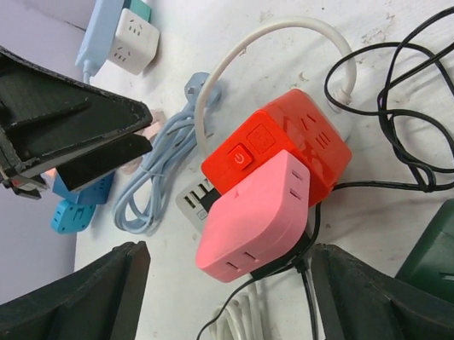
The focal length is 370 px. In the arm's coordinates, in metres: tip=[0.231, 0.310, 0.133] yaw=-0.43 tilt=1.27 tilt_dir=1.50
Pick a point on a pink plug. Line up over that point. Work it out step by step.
Pink plug: at (258, 215)
Spot straight below the gripper: (273, 253)
Offset right in the image ~ -0.005 m
Offset up in the image ~ 0.018 m
Image right, in the arm's axes = (cos(yaw), sin(yaw)) = (cos(-0.43), sin(-0.43)) = (0.909, -0.417)
Image up, in the arm's axes = (-sin(yaw), cos(yaw)) = (0.417, 0.909)
Move = offset right * image right + offset up * image up = -0.005 * (0.909, -0.417) + 0.018 * (0.417, 0.909) = (0.003, 0.018) m
Goal = tip + move = (0.231, 0.310) + (0.003, 0.018) = (0.234, 0.328) m
Distance to move = sqrt(0.003**2 + 0.018**2) = 0.018 m
Lined up before the move (within 0.02 m)? 0.018 < 0.02, so yes
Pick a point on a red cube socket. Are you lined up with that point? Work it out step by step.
Red cube socket: at (290, 127)
Spot straight below the gripper: (273, 253)
Offset right in the image ~ -0.006 m, after correcting for the viewing angle (in raw pixels, the point is right of the landing spot)
Offset up in the image ~ 0.070 m
Image right, in the arm's axes = (cos(yaw), sin(yaw)) = (cos(-0.43), sin(-0.43)) = (0.909, -0.417)
Image up, in the arm's axes = (-sin(yaw), cos(yaw)) = (0.417, 0.909)
Move = offset right * image right + offset up * image up = -0.006 * (0.909, -0.417) + 0.070 * (0.417, 0.909) = (0.024, 0.066) m
Goal = tip + move = (0.231, 0.310) + (0.024, 0.066) = (0.255, 0.376) m
Distance to move = sqrt(0.024**2 + 0.066**2) = 0.070 m
Lined up (within 0.02 m)? 0.070 >= 0.02, so no
